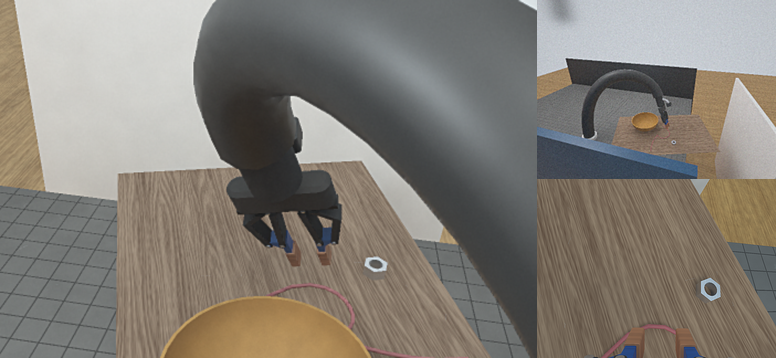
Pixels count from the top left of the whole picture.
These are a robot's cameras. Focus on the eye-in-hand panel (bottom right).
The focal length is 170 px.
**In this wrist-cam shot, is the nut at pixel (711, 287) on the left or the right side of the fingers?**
right

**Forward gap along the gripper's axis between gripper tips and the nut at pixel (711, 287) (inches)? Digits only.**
3.4

